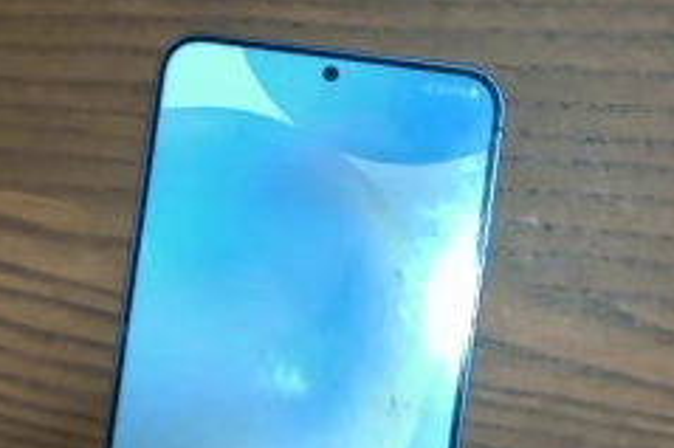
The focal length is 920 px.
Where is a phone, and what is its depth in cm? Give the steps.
Location: (311, 246)
Edges: (116, 392), (457, 439)
Size in the image = √((457 - 116)² + (439 - 392)²) = 344 px
True size ≈ 7.3 cm
Depth = focal length · true size / size in the image = 920 · 7.3 / 344 = 19.5 cm
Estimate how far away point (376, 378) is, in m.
0.195
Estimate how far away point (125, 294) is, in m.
0.198
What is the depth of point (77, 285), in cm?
20.5
